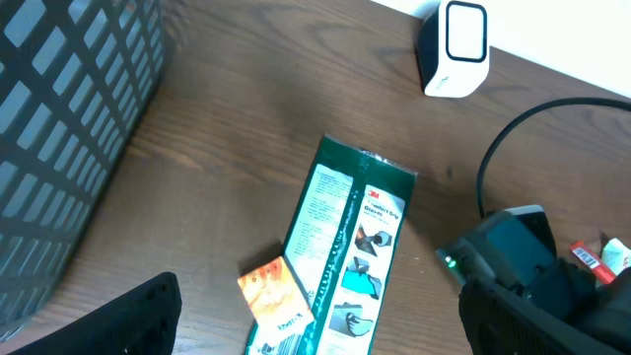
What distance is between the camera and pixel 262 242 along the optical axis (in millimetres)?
379

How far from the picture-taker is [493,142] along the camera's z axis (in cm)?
50.7

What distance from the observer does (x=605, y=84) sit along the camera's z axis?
2.042 ft

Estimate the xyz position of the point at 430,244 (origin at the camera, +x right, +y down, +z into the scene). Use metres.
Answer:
(0.152, 0.089, 0.434)

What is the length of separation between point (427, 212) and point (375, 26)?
31.0cm

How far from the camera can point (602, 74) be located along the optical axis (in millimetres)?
600

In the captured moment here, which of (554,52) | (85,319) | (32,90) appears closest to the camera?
(85,319)

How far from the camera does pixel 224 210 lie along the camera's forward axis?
0.377 m

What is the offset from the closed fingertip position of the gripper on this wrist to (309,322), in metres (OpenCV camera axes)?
(-0.009, 0.117, 0.238)

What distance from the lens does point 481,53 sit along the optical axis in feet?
1.528

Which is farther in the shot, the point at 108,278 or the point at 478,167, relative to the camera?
the point at 478,167

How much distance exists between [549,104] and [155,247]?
67.2 cm

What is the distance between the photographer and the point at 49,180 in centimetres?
22.9

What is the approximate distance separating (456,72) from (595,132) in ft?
1.126

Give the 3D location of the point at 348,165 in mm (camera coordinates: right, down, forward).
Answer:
(40, -18, 432)

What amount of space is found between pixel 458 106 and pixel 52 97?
51.1cm

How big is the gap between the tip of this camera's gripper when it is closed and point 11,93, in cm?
18.9

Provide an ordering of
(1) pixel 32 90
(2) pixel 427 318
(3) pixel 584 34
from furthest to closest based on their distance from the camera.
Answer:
1. (3) pixel 584 34
2. (2) pixel 427 318
3. (1) pixel 32 90

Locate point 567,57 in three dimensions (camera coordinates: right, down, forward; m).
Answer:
(0.454, -0.221, 0.578)

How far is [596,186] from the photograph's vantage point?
548mm

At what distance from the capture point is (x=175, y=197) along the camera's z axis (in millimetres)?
367

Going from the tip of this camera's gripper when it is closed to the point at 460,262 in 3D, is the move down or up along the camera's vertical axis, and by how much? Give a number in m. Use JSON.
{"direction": "down", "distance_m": 0.032}

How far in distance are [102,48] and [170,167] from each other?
0.544 ft

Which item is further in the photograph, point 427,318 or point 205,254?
point 427,318

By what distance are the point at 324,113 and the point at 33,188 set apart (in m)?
0.325

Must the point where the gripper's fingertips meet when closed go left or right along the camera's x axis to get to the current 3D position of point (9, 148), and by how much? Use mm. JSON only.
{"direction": "left", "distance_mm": 171}
